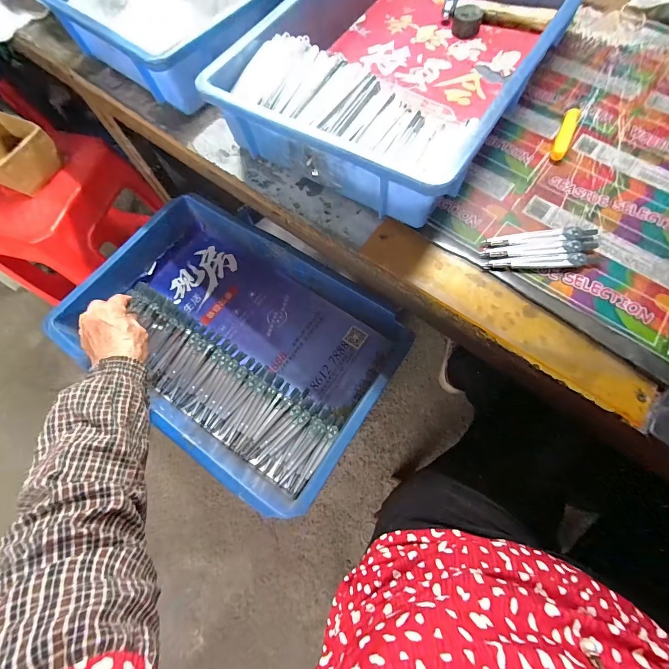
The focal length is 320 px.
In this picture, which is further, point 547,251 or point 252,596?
point 252,596

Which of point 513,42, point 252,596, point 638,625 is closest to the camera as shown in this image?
point 638,625

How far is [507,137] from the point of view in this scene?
1.275 ft

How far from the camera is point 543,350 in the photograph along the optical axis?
0.289 meters

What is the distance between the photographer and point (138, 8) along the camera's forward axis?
1.614 ft

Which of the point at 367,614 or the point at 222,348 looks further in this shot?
the point at 222,348

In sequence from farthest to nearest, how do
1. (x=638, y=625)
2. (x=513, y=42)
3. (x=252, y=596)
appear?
(x=252, y=596), (x=513, y=42), (x=638, y=625)

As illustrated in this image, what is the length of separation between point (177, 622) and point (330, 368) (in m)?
0.772

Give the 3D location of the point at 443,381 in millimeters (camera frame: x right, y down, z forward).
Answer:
(316, 137, 925)

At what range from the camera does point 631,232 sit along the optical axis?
0.330 meters

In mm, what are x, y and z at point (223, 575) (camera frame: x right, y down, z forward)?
(-273, 596, 790)

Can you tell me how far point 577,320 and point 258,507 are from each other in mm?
367

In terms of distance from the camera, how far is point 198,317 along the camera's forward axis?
0.505 m

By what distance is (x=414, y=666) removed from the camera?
18.9cm

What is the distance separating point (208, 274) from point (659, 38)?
0.722m

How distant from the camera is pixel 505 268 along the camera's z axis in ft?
1.042

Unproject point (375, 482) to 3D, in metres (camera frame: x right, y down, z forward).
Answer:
(0.109, 0.392, 0.847)

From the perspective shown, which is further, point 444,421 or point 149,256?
point 444,421

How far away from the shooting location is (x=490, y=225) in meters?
0.340

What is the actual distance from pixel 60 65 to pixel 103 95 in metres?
0.127

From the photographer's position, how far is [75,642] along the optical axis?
0.184 meters

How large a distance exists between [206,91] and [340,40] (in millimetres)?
253

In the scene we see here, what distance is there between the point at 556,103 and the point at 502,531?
513 millimetres
